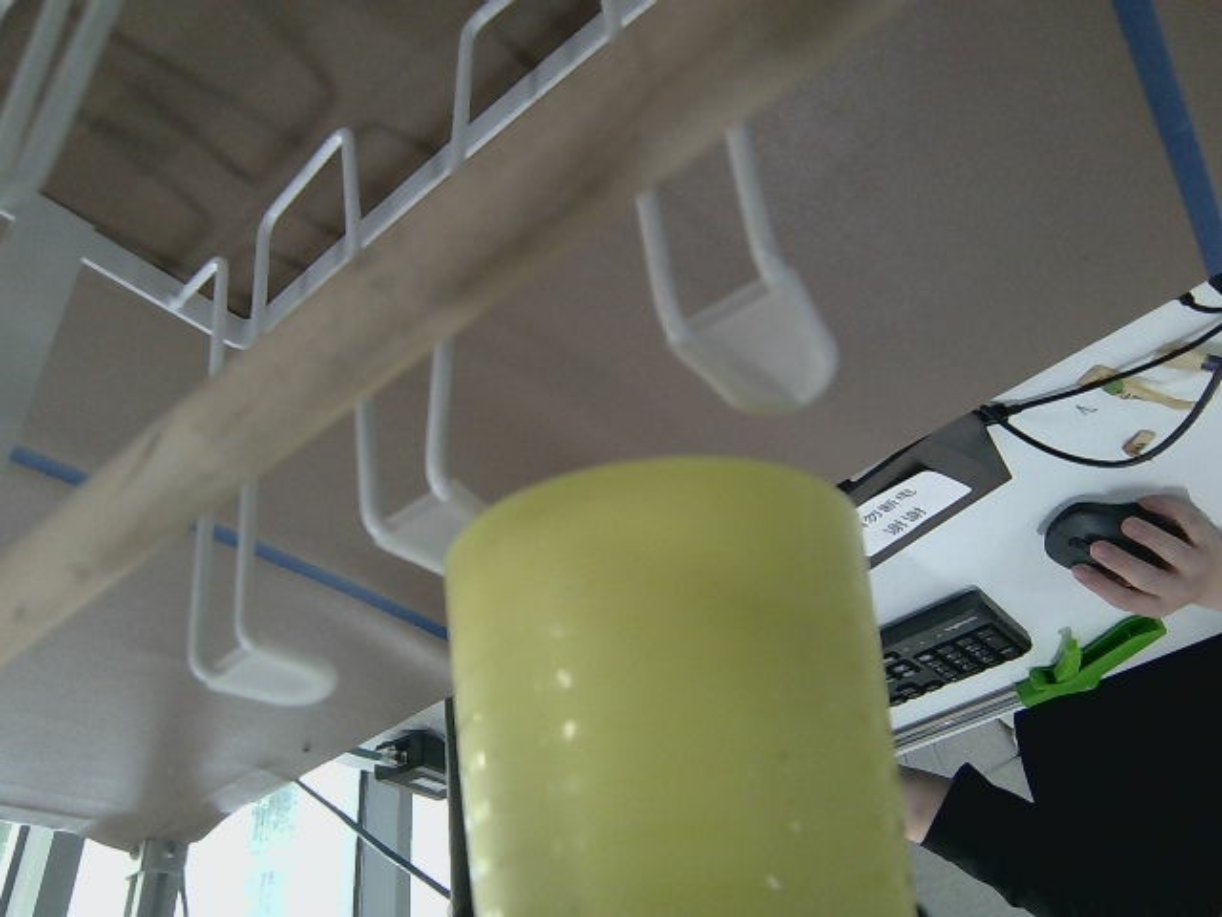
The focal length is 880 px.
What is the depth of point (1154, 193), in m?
0.317
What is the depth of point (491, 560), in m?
0.114
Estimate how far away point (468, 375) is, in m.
0.345
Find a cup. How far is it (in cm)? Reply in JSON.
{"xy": [676, 753], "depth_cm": 9.7}
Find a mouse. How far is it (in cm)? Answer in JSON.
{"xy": [1083, 524], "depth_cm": 66.0}
